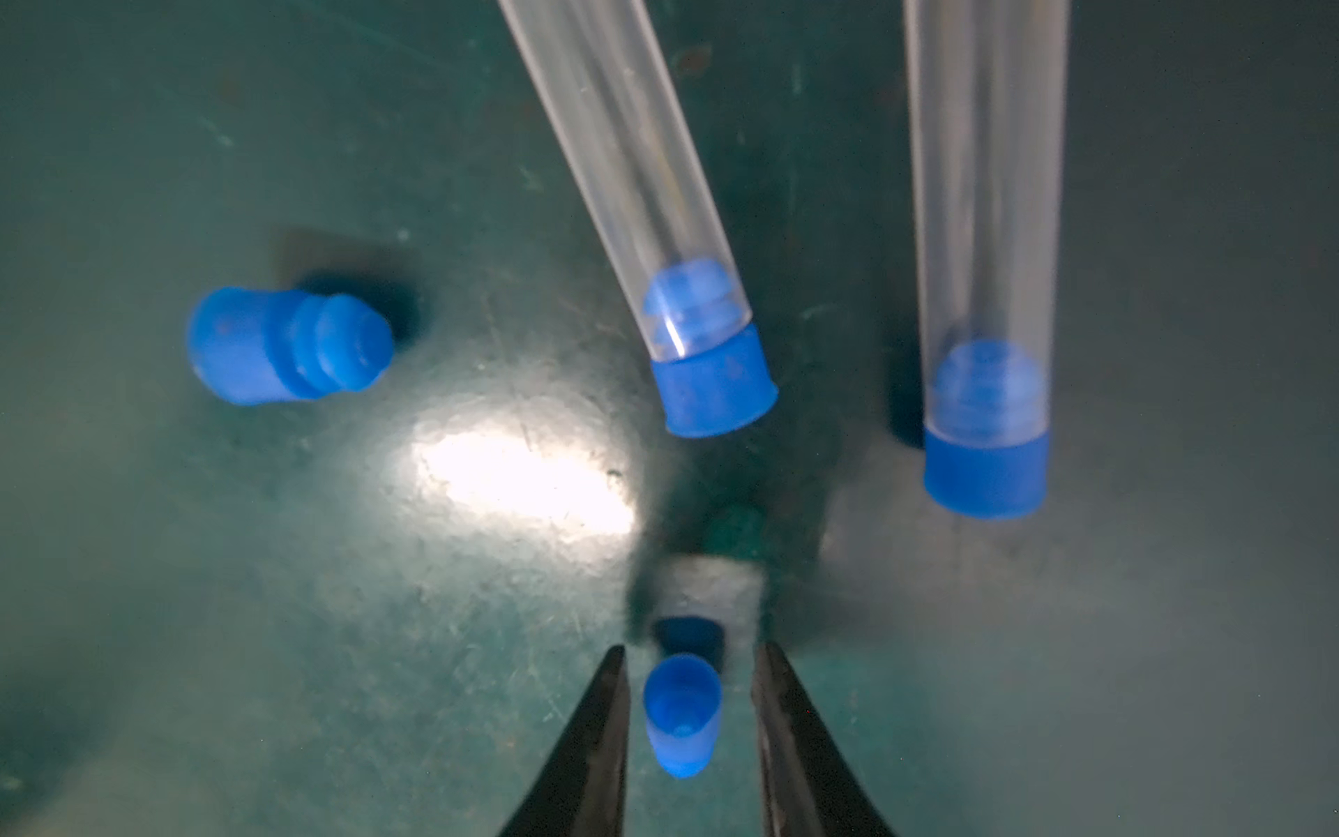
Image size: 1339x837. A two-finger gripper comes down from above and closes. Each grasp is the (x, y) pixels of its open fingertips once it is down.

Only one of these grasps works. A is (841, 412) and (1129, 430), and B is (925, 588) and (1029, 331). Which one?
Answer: A

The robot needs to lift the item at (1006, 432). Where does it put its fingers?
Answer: [[854, 421], [1114, 424]]

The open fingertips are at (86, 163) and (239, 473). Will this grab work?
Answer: No

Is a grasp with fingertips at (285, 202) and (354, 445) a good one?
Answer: Yes

